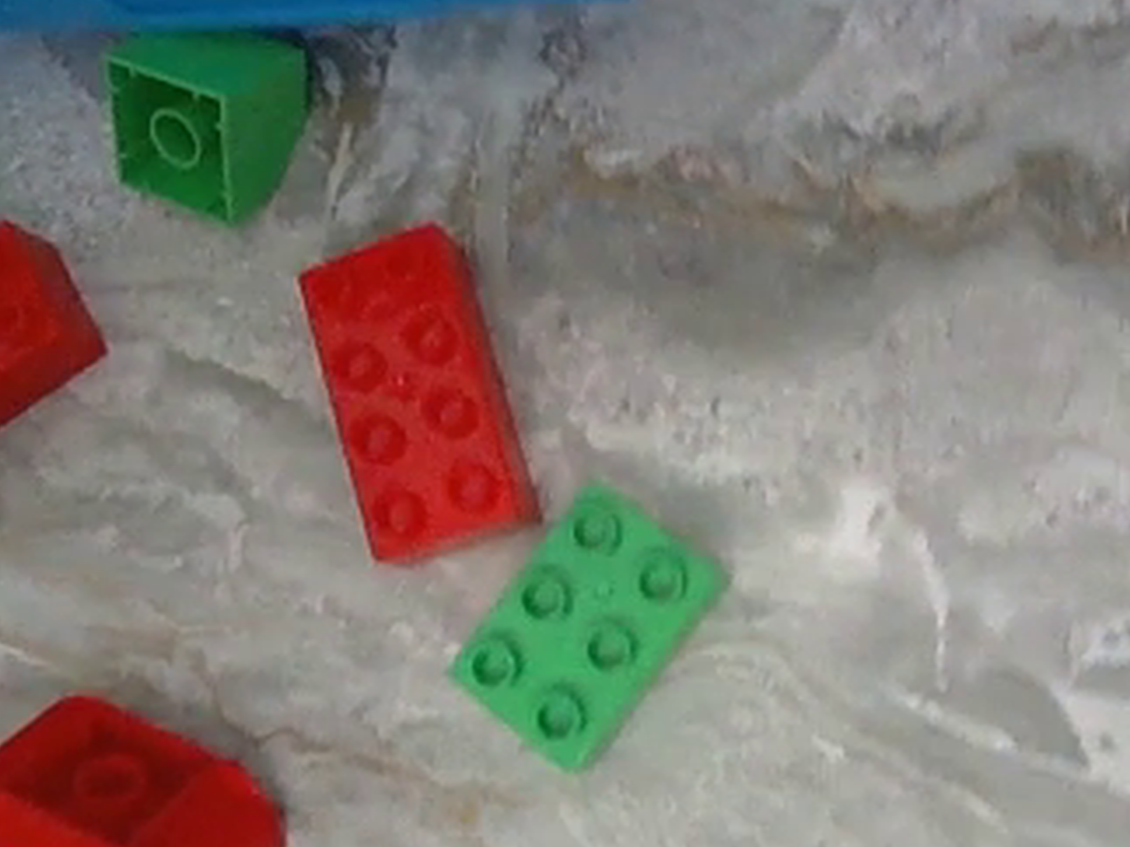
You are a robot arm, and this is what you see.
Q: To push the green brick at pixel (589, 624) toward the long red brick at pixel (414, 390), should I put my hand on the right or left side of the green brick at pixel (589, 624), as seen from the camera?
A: right
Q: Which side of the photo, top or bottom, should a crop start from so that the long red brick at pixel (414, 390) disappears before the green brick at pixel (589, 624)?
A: top
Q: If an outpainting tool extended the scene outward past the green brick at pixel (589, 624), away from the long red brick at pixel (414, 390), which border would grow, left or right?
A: right
